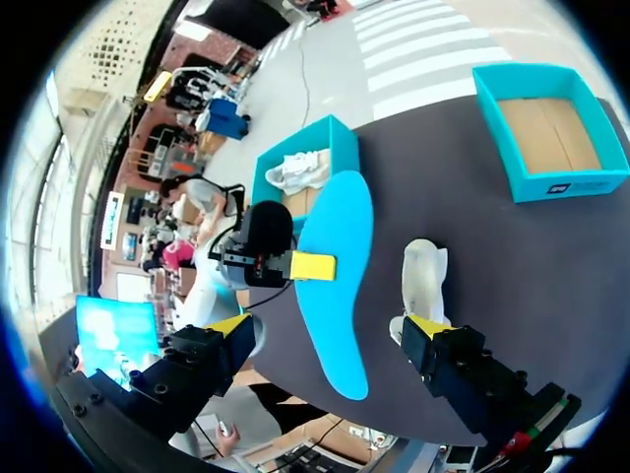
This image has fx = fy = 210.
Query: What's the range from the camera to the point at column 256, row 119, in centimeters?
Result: 291.8 cm
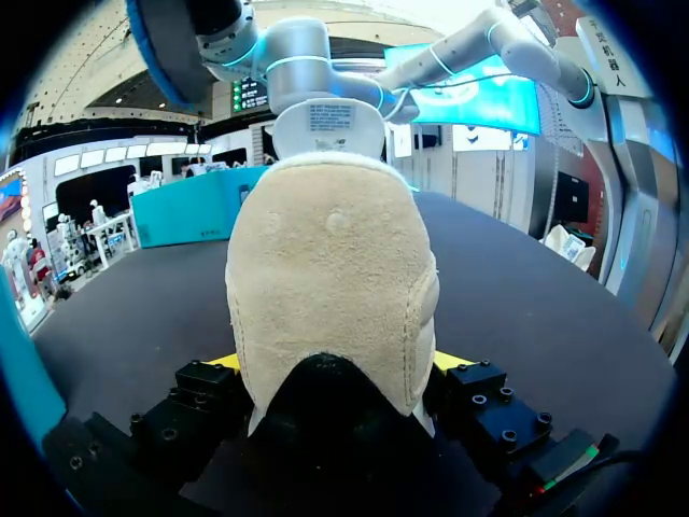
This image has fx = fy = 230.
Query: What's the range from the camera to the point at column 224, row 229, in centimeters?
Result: 40.6 cm
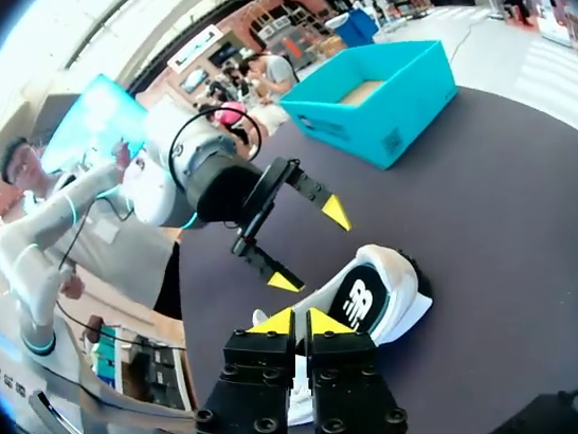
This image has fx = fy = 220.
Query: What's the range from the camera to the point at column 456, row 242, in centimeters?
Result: 23.3 cm
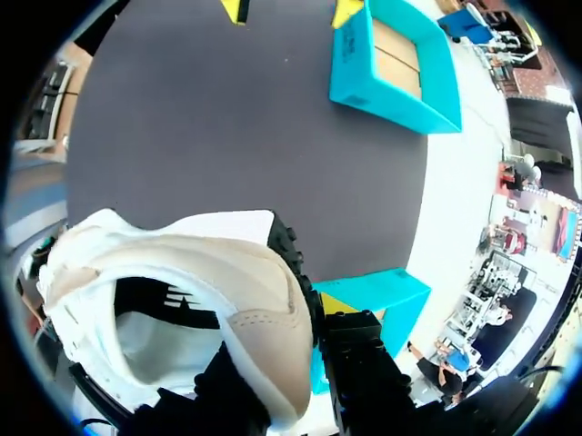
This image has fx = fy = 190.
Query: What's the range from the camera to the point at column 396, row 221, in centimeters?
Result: 47.1 cm
